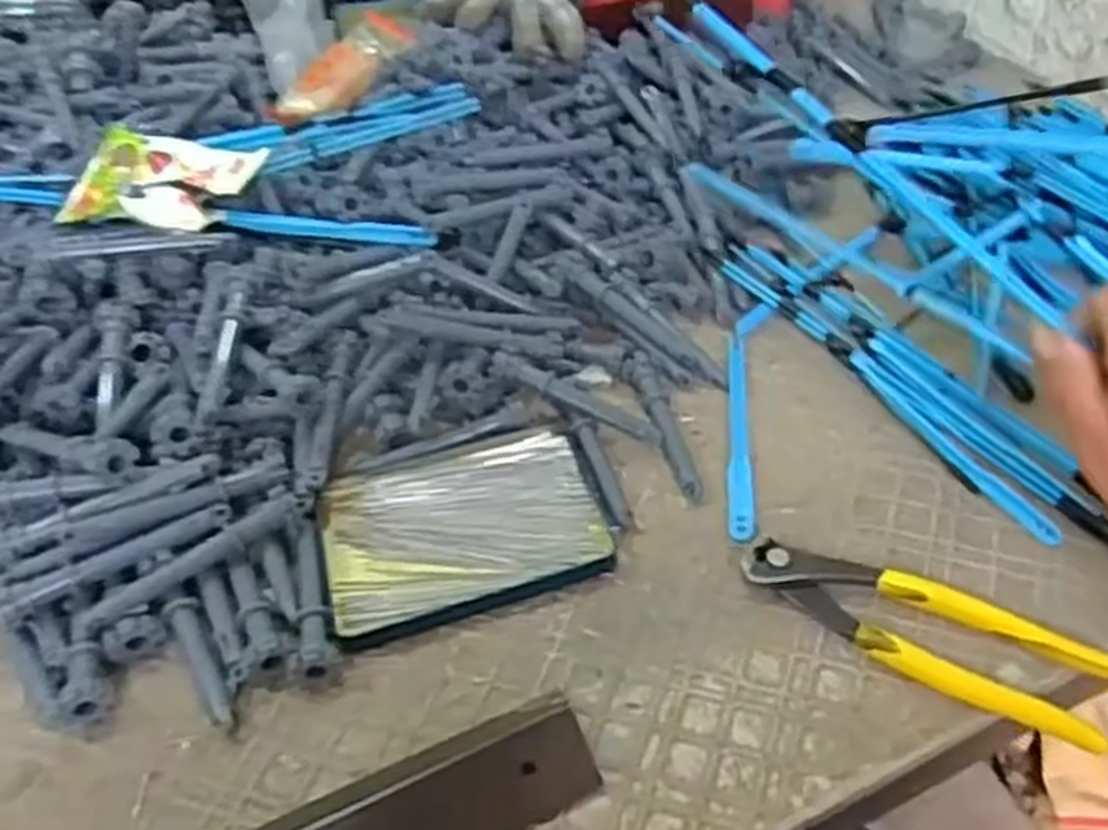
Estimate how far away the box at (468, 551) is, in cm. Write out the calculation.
Edges: (326, 578), (599, 496)
True size: about 13.9 cm
Size in the image = sqrt((599 - 326)^2 + (578 - 496)^2) = 285 px
Focal length: about 1040 px
Depth = focal length * true size / size in the image = 1040 * 13.9 / 285 = 50.7 cm
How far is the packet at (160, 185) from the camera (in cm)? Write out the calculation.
Edges: (55, 219), (267, 152)
True size: about 12.7 cm
Size in the image = sqrt((267 - 55)^2 + (219 - 152)^2) = 222 px
Depth = focal length * true size / size in the image = 1040 * 12.7 / 222 = 59.5 cm
